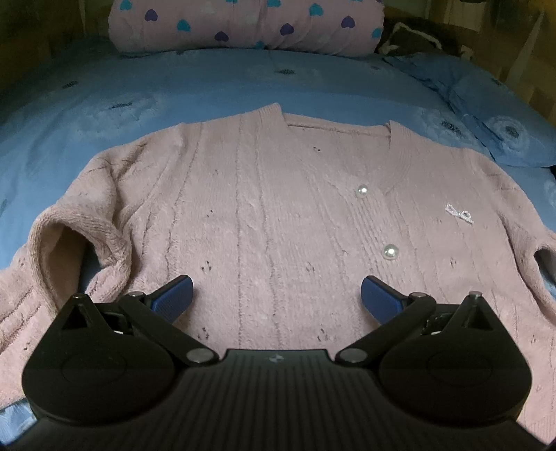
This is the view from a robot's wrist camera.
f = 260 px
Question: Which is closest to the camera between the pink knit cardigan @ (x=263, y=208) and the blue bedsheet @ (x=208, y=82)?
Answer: the pink knit cardigan

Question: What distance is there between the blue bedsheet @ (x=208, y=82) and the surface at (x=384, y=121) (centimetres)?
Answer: 32.2 centimetres

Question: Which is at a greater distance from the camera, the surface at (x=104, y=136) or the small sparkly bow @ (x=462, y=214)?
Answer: the surface at (x=104, y=136)

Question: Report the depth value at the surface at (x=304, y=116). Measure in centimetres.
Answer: 32.9 centimetres

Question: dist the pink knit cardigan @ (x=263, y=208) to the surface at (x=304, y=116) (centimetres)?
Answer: 17.9 centimetres

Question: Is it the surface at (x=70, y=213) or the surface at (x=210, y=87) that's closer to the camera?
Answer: the surface at (x=70, y=213)

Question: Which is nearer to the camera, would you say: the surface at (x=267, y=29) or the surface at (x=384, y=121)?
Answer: the surface at (x=384, y=121)

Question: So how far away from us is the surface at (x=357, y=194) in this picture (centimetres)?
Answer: 22.9 centimetres

